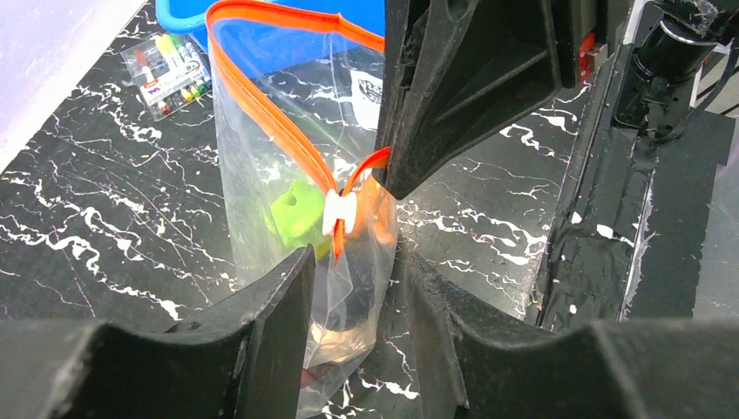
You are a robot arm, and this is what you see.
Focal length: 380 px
Looking at pixel x=103, y=305 and pixel x=90, y=340, what sits nearer the lens is pixel x=90, y=340.
Pixel x=186, y=243 sits 43.7 cm from the camera.
Out of pixel x=358, y=362 and pixel x=168, y=257, the one further from the camera is pixel x=168, y=257.
The nearer to the camera, of pixel x=692, y=287 and pixel x=114, y=87, is pixel x=692, y=287.
